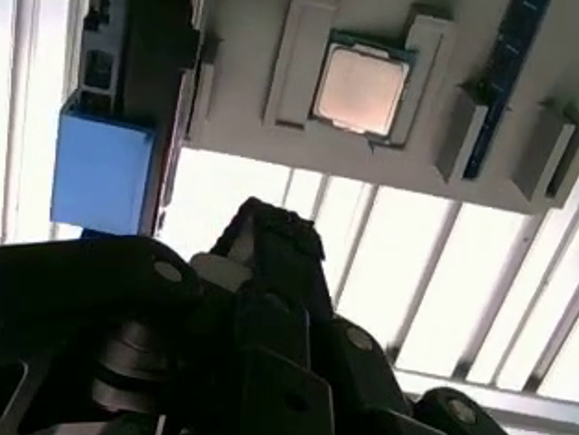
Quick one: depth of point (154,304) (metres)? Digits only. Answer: 0.104
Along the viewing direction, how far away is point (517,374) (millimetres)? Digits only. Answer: 395
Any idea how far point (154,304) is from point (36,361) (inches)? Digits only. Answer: 0.7
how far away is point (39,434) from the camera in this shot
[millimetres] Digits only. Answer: 98
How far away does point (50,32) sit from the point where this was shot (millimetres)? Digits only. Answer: 305
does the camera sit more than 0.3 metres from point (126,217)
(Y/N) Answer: N
